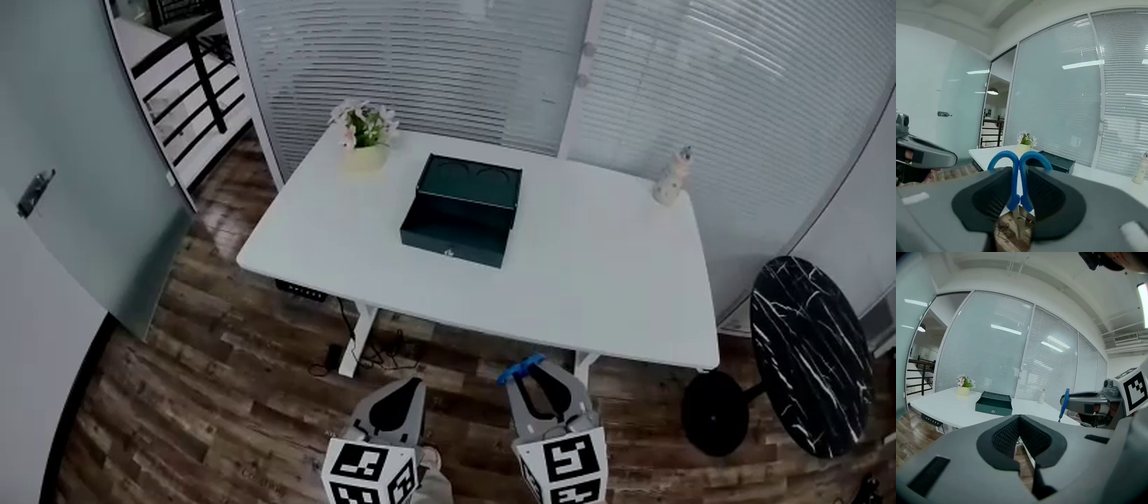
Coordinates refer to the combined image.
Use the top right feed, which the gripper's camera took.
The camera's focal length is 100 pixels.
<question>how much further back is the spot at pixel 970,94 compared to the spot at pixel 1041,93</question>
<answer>Behind the spot at pixel 1041,93, at a greater camera distance, sits the spot at pixel 970,94, by 0.73 m.</answer>
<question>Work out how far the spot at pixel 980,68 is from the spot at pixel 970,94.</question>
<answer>The spot at pixel 980,68 and the spot at pixel 970,94 are 0.64 m apart.</answer>
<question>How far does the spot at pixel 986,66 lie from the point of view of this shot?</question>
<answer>The camera is separated from the spot at pixel 986,66 by 1.95 m.</answer>
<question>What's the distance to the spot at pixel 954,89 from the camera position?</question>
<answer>The spot at pixel 954,89 is at a depth of 1.45 m.</answer>
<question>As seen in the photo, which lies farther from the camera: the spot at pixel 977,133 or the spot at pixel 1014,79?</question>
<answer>Depth comparison of the spot at pixel 977,133 and the spot at pixel 1014,79: the farther is the spot at pixel 977,133.</answer>
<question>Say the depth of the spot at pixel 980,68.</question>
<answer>Seen from the camera, the spot at pixel 980,68 lies at a depth of 1.83 m.</answer>
